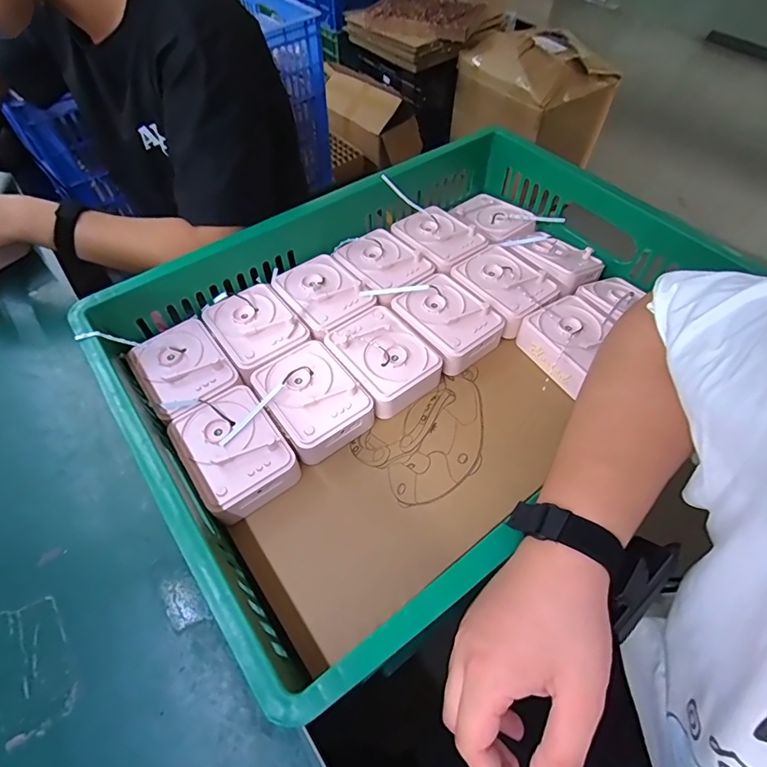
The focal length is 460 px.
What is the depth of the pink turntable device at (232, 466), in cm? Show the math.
Opposite edges: (205, 402), (263, 505)
True span ≈ 12.7 cm
Apparent span = √((263 − 205)² + (505 − 402)²) = 118 px
Depth = focal length × true span / apparent span = 460 × 12.7 / 118 = 49.5 cm
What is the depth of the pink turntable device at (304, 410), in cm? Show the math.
Opposite edges: (285, 353), (346, 444)
True span ≈ 12.6 cm
Apparent span = √((346 − 285)² + (444 − 353)²) = 110 px
Depth = focal length × true span / apparent span = 460 × 12.6 / 110 = 52.7 cm
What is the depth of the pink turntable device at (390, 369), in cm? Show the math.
Opposite edges: (356, 317), (416, 400)
True span ≈ 12.6 cm
Apparent span = √((416 − 356)² + (400 − 317)²) = 102 px
Depth = focal length × true span / apparent span = 460 × 12.6 / 102 = 56.8 cm
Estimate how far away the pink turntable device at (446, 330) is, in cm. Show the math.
Opposite edges: (394, 296), (459, 374)
True span ≈ 13.2 cm
Apparent span = √((459 − 394)² + (374 − 296)²) = 102 px
Depth = focal length × true span / apparent span = 460 × 13.2 / 102 = 59.5 cm
